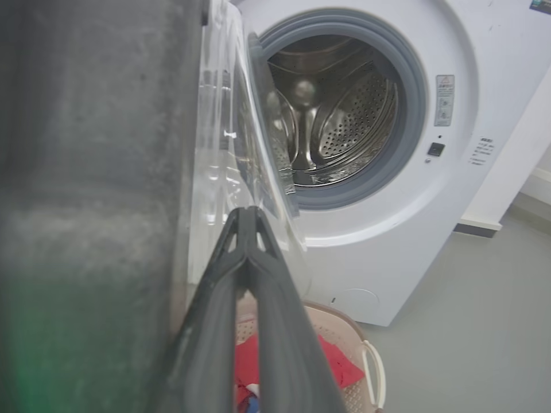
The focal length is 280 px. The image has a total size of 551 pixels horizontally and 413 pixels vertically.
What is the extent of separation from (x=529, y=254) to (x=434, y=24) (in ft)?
4.18

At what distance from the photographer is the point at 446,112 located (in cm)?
47.9

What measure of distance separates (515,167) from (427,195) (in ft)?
2.89

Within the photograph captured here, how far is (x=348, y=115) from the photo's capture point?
2.900 feet

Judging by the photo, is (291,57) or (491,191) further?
(491,191)

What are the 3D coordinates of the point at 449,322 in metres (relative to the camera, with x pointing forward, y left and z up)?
(0.841, -0.492, -0.329)

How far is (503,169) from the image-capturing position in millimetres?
1137

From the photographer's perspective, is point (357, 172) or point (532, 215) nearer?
point (357, 172)

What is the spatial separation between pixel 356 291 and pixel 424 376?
0.26 m

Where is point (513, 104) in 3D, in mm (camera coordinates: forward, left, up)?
(449, -369, 158)

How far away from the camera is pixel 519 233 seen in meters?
1.39

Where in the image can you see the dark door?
(46,172)

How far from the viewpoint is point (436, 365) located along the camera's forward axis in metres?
0.71

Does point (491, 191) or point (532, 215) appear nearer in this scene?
point (491, 191)

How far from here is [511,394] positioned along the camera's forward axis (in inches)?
26.93

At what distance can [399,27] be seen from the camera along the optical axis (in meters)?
0.41

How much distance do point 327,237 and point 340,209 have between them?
7.1 cm

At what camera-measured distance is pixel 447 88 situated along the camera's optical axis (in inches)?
18.09
